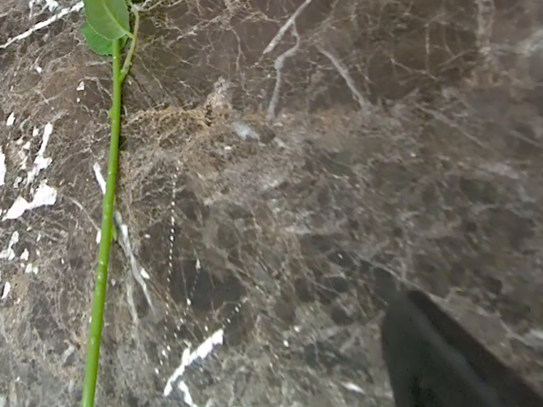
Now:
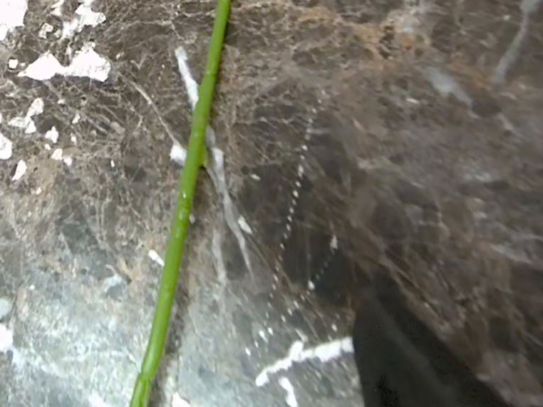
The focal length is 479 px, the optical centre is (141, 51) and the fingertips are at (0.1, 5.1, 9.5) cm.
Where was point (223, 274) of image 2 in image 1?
[135, 316]
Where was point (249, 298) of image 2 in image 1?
[153, 328]
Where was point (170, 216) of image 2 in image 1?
[98, 285]
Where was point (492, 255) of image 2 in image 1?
[287, 235]
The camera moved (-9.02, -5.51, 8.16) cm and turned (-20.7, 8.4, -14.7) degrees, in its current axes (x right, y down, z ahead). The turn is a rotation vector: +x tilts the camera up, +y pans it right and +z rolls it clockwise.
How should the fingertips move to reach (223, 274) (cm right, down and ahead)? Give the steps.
Same point in image 1: (135, 316)
Lens distortion: small
Without the rotation = (135, 316) rotated by (20.7, -8.4, 14.7) degrees = (29, 107)
Shift in x = 29 - 223 = -194 px
Pixels from centre = 29 - 141 = -112 px
Depth = (focal length * move right - pixels from centre * move ahead) / shift = (479 * (-9.02) - (-112) * 8.16) / (-194) = (-4320.58 - (-913.92)) / (-194) = -3406.66 / (-194) = 17.6 cm
Right of the camera ~ 3.0 cm
Down from the camera ~ 7.6 cm
From the fingertips = (right, down, depth) - fingertips = (3.0, 7.6, 17.6) - (0.1, 5.1, 9.5) = (2.9, 2.5, 8.1) cm
Between the fingers? no
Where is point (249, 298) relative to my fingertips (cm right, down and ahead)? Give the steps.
Same point in image 1: (153, 328)
Lens distortion: small
Without the rotation = (153, 328) rotated by (20.7, -8.4, 14.7) degrees = (43, 120)
Shift in x = 43 - 249 = -206 px
Pixels from centre = 43 - 141 = -98 px
Depth = (focal length * move right - pixels from centre * move ahead) / shift = (479 * (-9.02) - (-98) * 8.16) / (-206) = (-4320.58 - (-799.68)) / (-206) = -3520.9 / (-206) = 17.1 cm
Right of the camera ~ 3.9 cm
Down from the camera ~ 8.2 cm
From the fingertips = (right, down, depth) - fingertips = (3.9, 8.2, 17.1) - (0.1, 5.1, 9.5) = (3.8, 3.1, 7.6) cm
Between the fingers? no
